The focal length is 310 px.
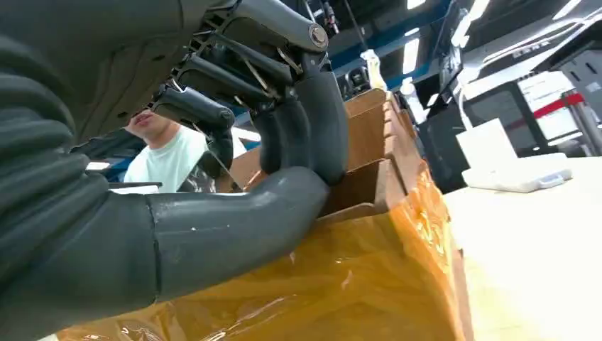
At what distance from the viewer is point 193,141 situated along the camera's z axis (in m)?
1.032

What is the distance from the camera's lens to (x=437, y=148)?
4.320 feet

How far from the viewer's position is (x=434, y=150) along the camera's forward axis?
132.1 centimetres

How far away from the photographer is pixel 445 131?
131.5 cm

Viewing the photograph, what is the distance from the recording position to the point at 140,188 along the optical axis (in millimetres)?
725

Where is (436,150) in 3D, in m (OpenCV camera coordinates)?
(0.579, -0.095, 1.318)

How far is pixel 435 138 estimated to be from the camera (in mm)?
1326

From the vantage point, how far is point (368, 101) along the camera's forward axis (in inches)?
9.44

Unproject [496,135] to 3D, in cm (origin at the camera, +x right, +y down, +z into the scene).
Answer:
(25.3, -4.8, 39.7)

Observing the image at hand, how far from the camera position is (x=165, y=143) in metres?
1.066

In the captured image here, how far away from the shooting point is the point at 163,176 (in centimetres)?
104.5
